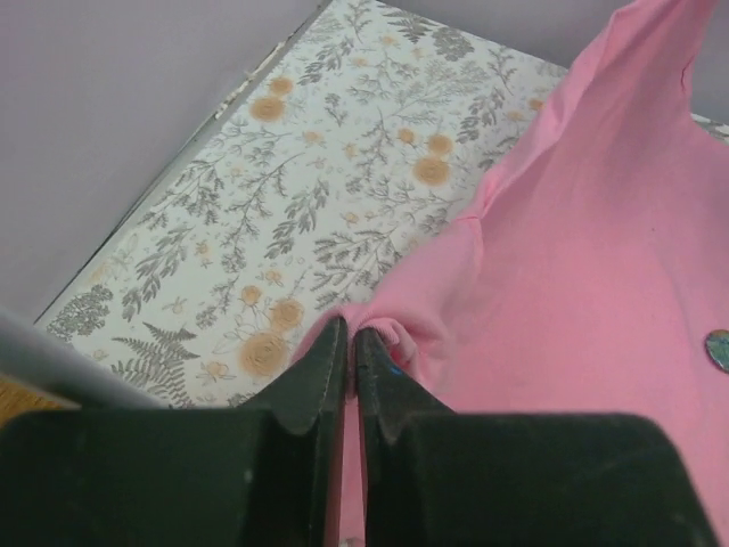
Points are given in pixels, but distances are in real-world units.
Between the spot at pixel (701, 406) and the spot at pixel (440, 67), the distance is 18.0 inches.
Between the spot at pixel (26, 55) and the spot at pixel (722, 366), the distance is 23.9 inches.
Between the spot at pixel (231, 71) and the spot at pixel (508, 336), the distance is 16.7 inches.
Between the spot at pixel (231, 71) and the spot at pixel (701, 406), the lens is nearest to the spot at pixel (701, 406).
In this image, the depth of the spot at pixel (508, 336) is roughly 15.8 inches.
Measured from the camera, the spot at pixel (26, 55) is 11.9 inches away.
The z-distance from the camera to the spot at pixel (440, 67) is 22.0 inches.
